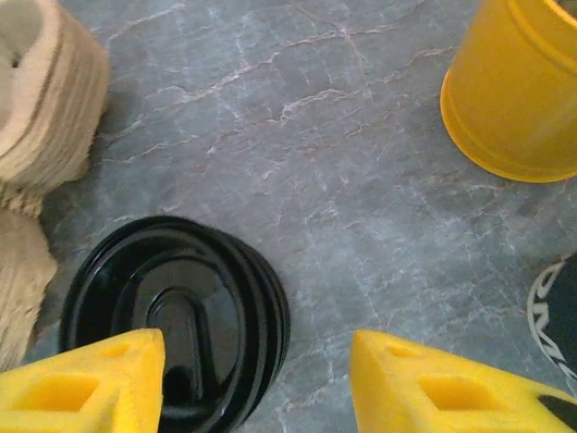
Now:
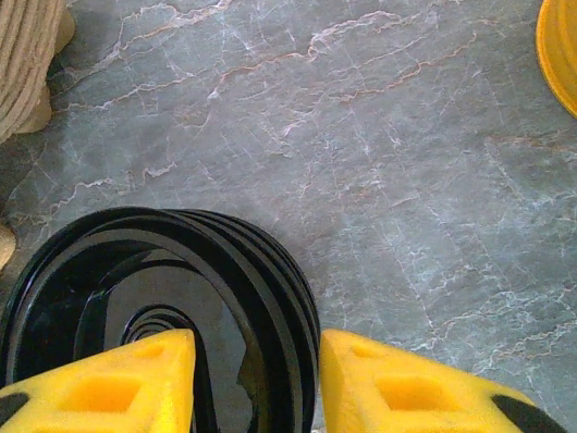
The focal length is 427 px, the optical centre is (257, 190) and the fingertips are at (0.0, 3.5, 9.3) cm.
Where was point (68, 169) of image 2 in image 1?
[100, 208]
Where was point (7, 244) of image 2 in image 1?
[53, 264]
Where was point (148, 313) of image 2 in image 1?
[167, 295]
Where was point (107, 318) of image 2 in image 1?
[137, 302]
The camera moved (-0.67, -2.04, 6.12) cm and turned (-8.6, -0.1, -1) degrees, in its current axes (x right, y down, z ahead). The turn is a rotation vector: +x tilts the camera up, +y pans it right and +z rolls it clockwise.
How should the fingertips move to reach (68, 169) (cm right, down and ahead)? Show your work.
Match in image 1: (100, 208)
Lens distortion: small
Corrected for the turn = (100, 208) rotated by (8.6, 0.1, 1) degrees = (100, 141)
Disparity in x = 100 - 68 = 32 px
Pixels from centre = 100 - 257 = -157 px
Depth = (focal length * move right - pixels from centre * move ahead) / disparity = (427 * (-0.67) - (-157) * 6.12) / 32 = (-286.09 - (-960.84)) / 32 = 674.75 / 32 = 21.1 cm
Right of the camera = (x - centre x) * depth / focal length = (68 - 257) * 21.1 / 427 = -9.3 cm
Down from the camera = (y - centre y) * depth / focal length = (169 - 190) * 21.1 / 427 = -1.0 cm
From the fingertips = (right, down, depth) - fingertips = (-9.3, -1.0, 21.1) - (0.0, 3.5, 9.3) = (-9.3, -4.5, 11.8) cm
Between the fingers? no
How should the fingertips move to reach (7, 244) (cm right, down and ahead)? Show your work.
Match in image 1: (53, 264)
Lens distortion: small
Corrected for the turn = (53, 264) rotated by (8.6, 0.1, 1) degrees = (56, 196)
Disparity in x = 56 - 7 = 49 px
Pixels from centre = 56 - 257 = -201 px
Depth = (focal length * move right - pixels from centre * move ahead) / disparity = (427 * (-0.67) - (-201) * 6.12) / 49 = (-286.09 - (-1230.12)) / 49 = 944.03 / 49 = 19.3 cm
Right of the camera = (x - centre x) * depth / focal length = (7 - 257) * 19.3 / 427 = -11.3 cm
Down from the camera = (y - centre y) * depth / focal length = (244 - 190) * 19.3 / 427 = 2.4 cm
From the fingertips = (right, down, depth) - fingertips = (-11.3, 2.4, 19.3) - (0.0, 3.5, 9.3) = (-11.3, -1.1, 10.0) cm
Between the fingers? no
